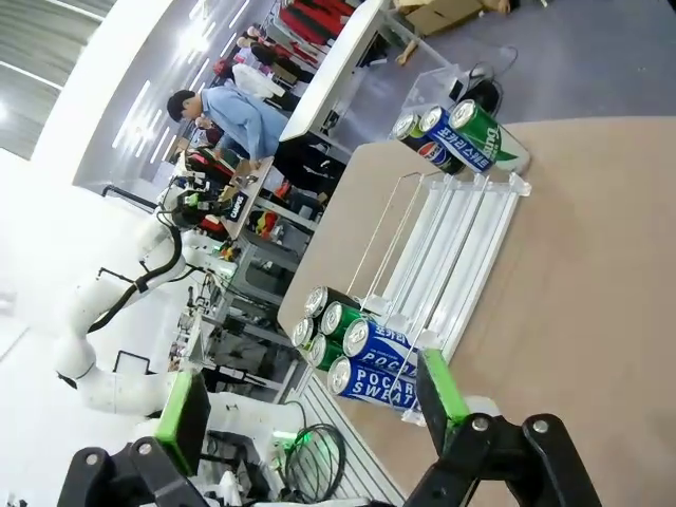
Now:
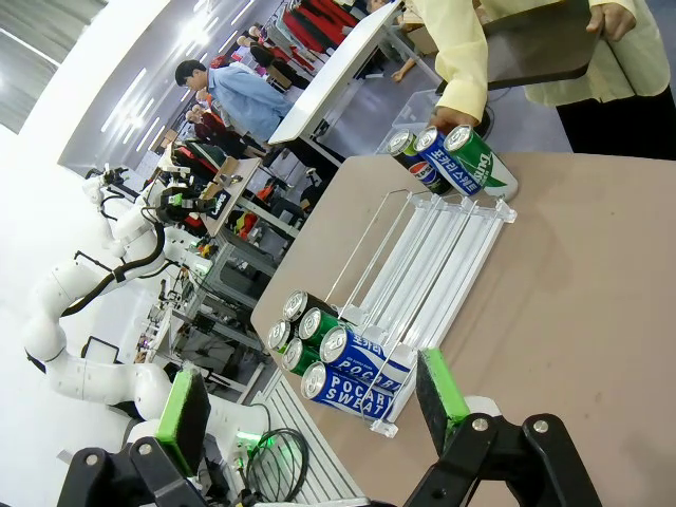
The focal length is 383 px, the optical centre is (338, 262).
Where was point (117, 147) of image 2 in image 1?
[131, 161]
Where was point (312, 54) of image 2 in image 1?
[313, 47]
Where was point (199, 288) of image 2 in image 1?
[225, 292]
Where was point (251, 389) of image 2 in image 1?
[287, 386]
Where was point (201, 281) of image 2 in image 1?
[227, 284]
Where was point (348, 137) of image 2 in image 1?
[359, 126]
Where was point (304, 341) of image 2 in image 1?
[328, 336]
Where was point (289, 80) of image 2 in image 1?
[294, 76]
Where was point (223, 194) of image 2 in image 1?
[240, 196]
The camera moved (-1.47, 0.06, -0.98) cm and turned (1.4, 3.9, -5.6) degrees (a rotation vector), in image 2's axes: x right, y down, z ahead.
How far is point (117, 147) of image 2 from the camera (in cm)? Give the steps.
Match in image 1: (131, 161)
Lens distortion: too large to triangulate
Depth by eye: about 516.4 cm
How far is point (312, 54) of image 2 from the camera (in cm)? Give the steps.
Match in image 1: (313, 47)
Lens distortion: too large to triangulate
Depth by eye: about 444.0 cm
